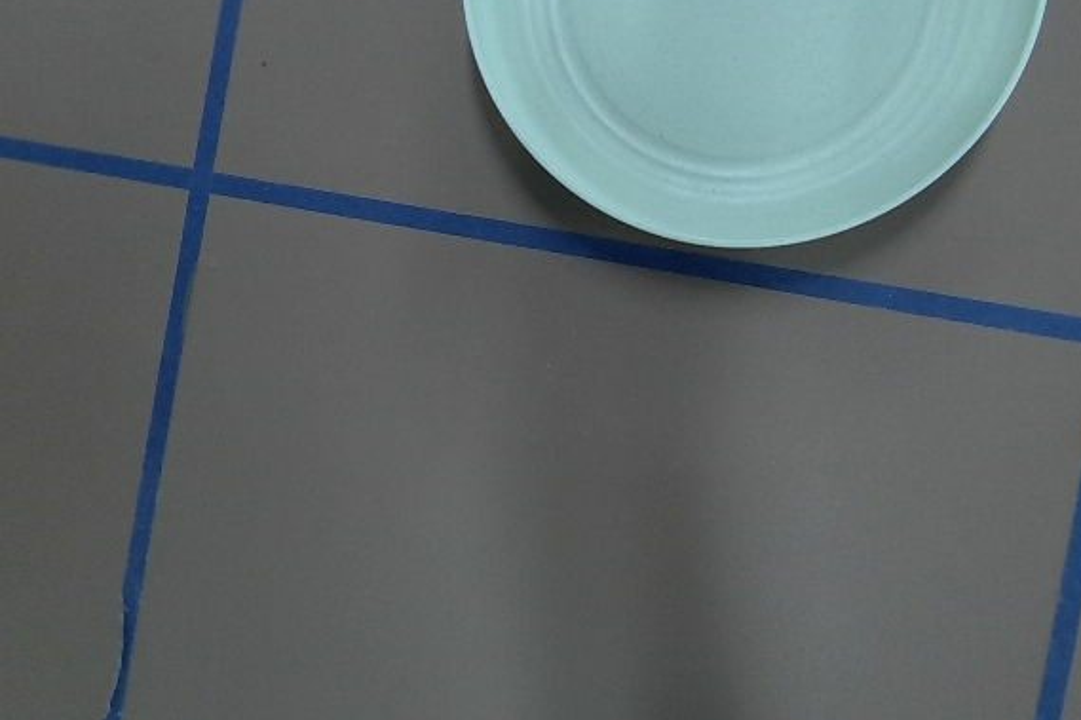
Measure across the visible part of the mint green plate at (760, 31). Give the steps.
True span: about 22.0 cm
Edge pixels: (470, 43), (1034, 43)
Span in pixels = 1034 - 470 = 564 px
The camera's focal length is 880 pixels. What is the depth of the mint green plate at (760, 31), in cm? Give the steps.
Distance = focal length * true span / span in pixels = 880 * 22.0 / 564 = 34.3 cm
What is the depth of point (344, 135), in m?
0.399
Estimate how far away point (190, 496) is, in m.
0.410
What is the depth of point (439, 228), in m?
0.393
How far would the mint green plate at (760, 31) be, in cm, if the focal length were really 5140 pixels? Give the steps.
Distance = focal length * true span / span in pixels = 5140 * 22.0 / 564 = 200.5 cm
